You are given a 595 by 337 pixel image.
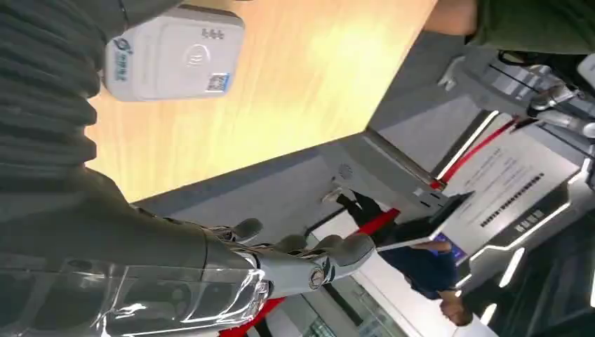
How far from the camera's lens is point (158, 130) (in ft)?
1.117

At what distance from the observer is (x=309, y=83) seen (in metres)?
0.476

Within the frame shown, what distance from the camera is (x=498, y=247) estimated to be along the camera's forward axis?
7.657 m

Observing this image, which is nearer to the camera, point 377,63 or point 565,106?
point 377,63

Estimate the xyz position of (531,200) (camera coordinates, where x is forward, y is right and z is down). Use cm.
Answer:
(681.4, 530.2, 67.2)

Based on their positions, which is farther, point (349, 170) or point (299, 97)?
point (349, 170)

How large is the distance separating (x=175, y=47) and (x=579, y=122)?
2.207 m

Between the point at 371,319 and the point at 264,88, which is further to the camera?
the point at 371,319

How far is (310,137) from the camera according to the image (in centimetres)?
59.0

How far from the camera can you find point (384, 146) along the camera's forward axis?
2099mm

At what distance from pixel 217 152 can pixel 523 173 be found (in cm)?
817.5

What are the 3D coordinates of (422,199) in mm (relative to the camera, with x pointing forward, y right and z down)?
(1412, 580, 135)

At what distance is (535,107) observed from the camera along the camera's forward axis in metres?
1.745

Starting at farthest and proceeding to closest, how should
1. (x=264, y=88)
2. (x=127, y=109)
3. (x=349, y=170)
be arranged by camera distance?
(x=349, y=170) → (x=264, y=88) → (x=127, y=109)

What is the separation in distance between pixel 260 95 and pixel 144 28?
0.195 m

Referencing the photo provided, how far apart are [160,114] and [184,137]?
0.162 ft

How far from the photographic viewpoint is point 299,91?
0.474 m

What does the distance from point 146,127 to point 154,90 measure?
0.068 metres

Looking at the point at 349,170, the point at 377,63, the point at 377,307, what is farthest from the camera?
the point at 377,307

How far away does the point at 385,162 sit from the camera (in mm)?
1568

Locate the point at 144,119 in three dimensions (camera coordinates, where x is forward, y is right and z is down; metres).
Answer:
(0.320, -0.163, -0.054)

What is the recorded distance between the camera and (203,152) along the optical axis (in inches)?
16.30

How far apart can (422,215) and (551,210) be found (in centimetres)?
729.3
